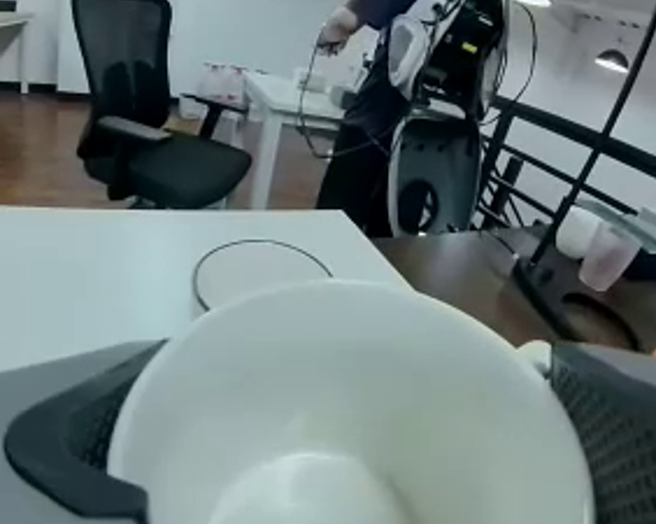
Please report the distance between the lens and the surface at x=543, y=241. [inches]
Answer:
17.6 inches.
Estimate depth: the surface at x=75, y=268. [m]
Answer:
0.286 metres.
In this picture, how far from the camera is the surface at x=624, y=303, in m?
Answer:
0.463 metres.
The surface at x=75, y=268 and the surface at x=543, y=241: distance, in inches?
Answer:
21.8 inches.
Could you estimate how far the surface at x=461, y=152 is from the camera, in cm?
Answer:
95.4 centimetres.
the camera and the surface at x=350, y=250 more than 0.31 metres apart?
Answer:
Yep.
